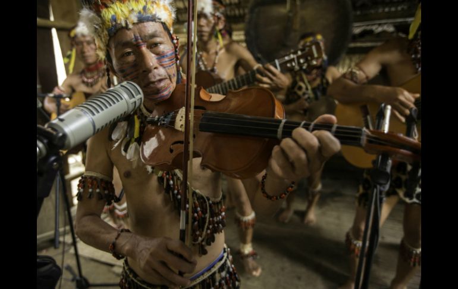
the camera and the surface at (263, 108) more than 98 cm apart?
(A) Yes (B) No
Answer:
(B)
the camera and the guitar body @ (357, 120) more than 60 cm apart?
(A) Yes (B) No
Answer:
(A)
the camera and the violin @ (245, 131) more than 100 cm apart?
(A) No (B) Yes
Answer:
(A)
